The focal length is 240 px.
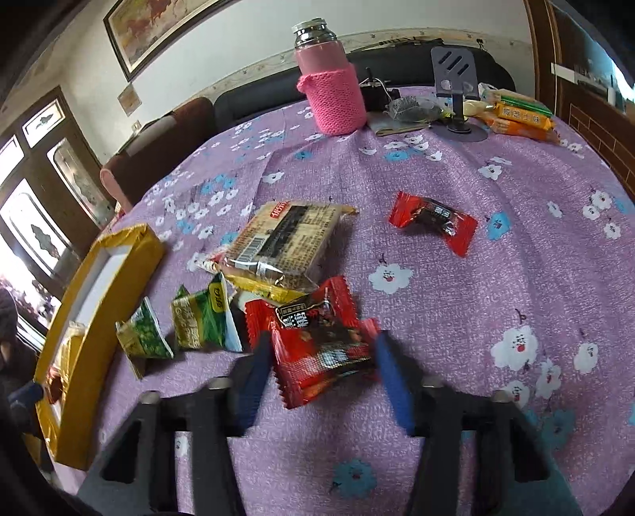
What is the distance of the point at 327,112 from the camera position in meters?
0.288

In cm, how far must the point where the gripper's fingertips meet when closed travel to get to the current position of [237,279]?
7.0

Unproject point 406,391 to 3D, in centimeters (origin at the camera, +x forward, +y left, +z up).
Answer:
(7.2, -2.8, -4.0)

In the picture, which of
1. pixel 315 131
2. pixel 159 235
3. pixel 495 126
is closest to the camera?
pixel 495 126

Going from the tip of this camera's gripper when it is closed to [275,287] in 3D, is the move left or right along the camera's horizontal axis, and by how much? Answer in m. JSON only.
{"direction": "left", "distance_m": 0.030}

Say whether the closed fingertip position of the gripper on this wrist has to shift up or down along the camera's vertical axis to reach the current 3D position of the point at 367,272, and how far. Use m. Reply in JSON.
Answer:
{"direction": "up", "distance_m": 0.036}

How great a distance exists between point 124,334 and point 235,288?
0.105m

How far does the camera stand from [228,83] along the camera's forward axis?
127.0 centimetres

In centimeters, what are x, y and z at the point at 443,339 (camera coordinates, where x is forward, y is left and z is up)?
(11.6, -6.4, -3.6)

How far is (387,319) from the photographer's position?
133 millimetres

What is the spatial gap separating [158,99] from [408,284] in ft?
8.105

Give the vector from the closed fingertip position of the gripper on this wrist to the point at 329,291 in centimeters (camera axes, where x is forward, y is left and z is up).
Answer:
(0.5, -0.2, 2.6)

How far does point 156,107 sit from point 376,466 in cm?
257.7

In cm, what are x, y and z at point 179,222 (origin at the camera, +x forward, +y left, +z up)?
(28.8, 19.7, 6.9)

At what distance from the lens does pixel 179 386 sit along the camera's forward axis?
14.0 cm

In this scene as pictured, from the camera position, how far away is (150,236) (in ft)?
0.760

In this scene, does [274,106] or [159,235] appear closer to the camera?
[159,235]

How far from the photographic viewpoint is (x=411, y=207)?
0.161 meters

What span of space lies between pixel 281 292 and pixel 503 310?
0.418 ft

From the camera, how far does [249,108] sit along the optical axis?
3.985 feet

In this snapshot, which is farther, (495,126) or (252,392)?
(495,126)

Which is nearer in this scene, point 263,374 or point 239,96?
point 263,374

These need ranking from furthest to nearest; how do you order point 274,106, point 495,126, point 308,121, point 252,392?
point 274,106, point 308,121, point 495,126, point 252,392

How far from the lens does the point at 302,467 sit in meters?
0.094

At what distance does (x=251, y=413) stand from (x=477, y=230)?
17.5 cm

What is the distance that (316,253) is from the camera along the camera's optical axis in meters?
0.152

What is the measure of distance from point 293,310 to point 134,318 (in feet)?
0.441
